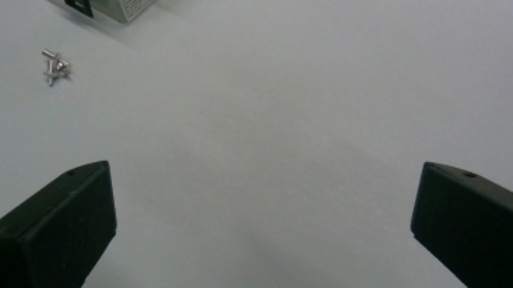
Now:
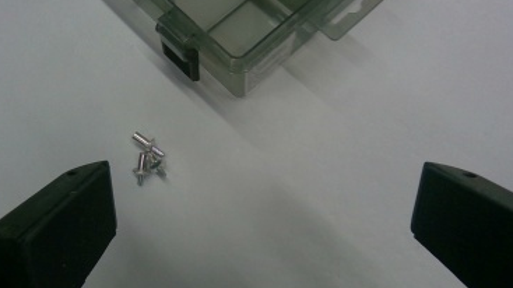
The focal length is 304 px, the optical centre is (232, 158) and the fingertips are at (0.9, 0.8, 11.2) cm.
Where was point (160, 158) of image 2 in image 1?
[65, 65]
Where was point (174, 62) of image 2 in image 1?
[73, 7]
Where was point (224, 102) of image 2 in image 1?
[113, 29]
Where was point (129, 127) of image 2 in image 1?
[40, 51]
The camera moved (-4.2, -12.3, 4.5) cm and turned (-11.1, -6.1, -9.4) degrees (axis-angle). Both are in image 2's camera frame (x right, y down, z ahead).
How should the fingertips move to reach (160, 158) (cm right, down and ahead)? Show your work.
Match in image 1: (65, 65)
Lens distortion: small
Without the rotation = (65, 65) rotated by (11.1, 6.1, 9.4) degrees = (115, -23)
Shift in y = -23 − 158 = -181 px
Pixels from centre = -23 − 158 = -181 px
Depth = (focal length × move down − pixels from centre × move ahead) / shift = (304 × (-12.3) − (-181) × 4.5) / (-181) = (-3739.2 − (-814.5)) / (-181) = -2924.7 / (-181) = 16.2 cm
Right of the camera = (x − centre x) × depth / focal length = (160 − 232) × 16.2 / 304 = -3.8 cm
Down from the camera = (y − centre y) × depth / focal length = (158 − 158) × 16.2 / 304 = 0.0 cm
Offset = (right, down, depth) − fingertips = (-3.8, 0.0, 16.2) − (0.9, 0.8, 11.2) = (-4.7, -0.8, 5.0) cm
Would the fingertips close on that exact spot? no
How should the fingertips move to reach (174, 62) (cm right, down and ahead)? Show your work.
Match in image 1: (73, 7)
Lens distortion: small
Without the rotation = (73, 7) rotated by (11.1, 6.1, 9.4) degrees = (128, -90)
Shift in y = -90 − 62 = -152 px
Pixels from centre = -90 − 158 = -248 px
Depth = (focal length × move down − pixels from centre × move ahead) / shift = (304 × (-12.3) − (-248) × 4.5) / (-152) = (-3739.2 − (-1116)) / (-152) = -2623.2 / (-152) = 17.3 cm
Right of the camera = (x − centre x) × depth / focal length = (174 − 232) × 17.3 / 304 = -3.3 cm
Down from the camera = (y − centre y) × depth / focal length = (62 − 158) × 17.3 / 304 = -5.5 cm
Offset = (right, down, depth) − fingertips = (-3.3, -5.5, 17.3) − (0.9, 0.8, 11.2) = (-4.2, -6.3, 6.1) cm
Would the fingertips close on that exact spot? no
